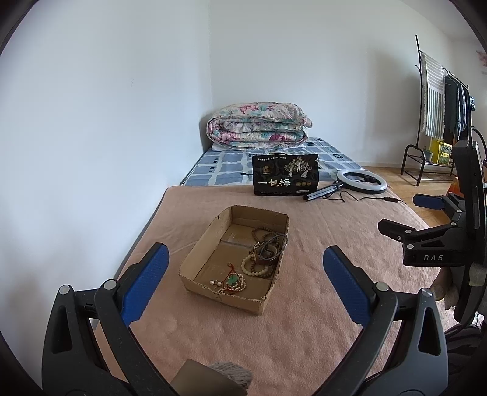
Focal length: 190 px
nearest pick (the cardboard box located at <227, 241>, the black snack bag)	the cardboard box
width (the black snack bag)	14.8 cm
